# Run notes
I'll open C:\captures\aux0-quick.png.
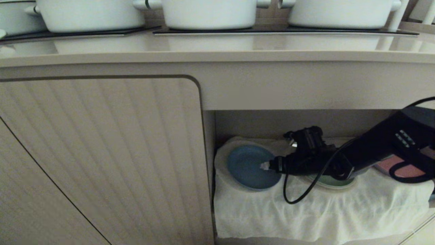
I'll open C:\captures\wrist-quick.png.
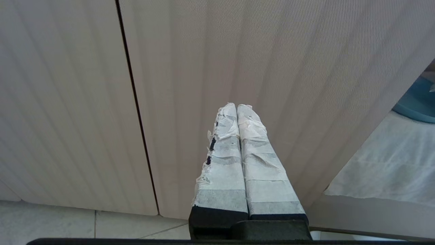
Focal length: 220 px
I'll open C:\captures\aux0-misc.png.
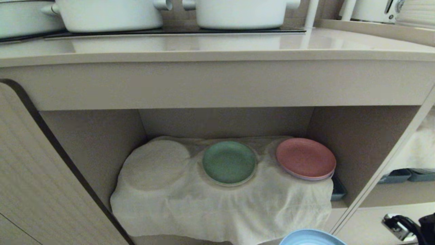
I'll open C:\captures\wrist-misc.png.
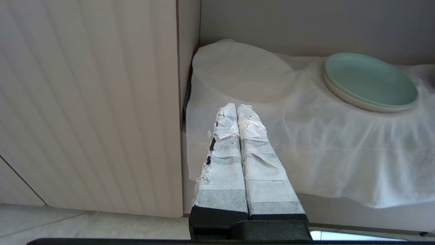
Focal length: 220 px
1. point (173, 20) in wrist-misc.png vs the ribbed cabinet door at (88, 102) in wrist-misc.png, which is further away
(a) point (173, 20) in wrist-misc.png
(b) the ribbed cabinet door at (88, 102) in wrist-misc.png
(b) the ribbed cabinet door at (88, 102) in wrist-misc.png
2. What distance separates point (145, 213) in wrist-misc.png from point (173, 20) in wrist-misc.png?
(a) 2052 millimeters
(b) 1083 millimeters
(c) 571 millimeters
(c) 571 millimeters
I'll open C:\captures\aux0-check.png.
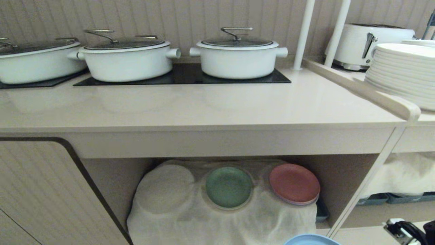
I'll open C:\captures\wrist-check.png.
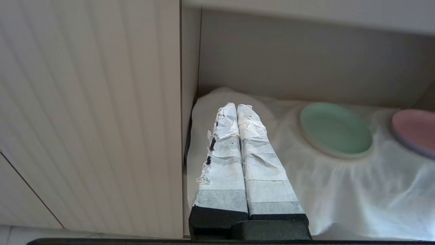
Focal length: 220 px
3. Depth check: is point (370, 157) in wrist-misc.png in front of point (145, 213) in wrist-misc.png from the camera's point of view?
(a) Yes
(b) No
(a) Yes
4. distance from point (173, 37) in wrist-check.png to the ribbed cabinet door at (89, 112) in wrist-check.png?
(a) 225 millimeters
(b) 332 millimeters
(a) 225 millimeters
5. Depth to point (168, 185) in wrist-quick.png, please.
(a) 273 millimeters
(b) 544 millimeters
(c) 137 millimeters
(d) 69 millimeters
(b) 544 millimeters
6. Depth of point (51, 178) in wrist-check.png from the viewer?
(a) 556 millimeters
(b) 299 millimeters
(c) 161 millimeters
(a) 556 millimeters
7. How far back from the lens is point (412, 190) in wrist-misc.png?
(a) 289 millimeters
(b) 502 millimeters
(b) 502 millimeters
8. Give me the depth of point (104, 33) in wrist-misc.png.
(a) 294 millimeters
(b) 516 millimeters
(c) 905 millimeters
(a) 294 millimeters
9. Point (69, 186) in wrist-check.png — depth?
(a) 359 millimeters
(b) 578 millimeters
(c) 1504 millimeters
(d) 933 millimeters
(b) 578 millimeters
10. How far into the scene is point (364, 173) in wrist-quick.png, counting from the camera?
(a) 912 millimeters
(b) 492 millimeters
(b) 492 millimeters
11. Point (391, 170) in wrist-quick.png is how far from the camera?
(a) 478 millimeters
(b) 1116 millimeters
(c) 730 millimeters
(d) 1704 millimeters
(a) 478 millimeters
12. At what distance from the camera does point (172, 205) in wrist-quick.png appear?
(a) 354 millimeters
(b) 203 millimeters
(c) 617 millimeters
(c) 617 millimeters
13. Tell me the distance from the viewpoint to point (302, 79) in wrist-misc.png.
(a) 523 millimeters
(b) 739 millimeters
(a) 523 millimeters
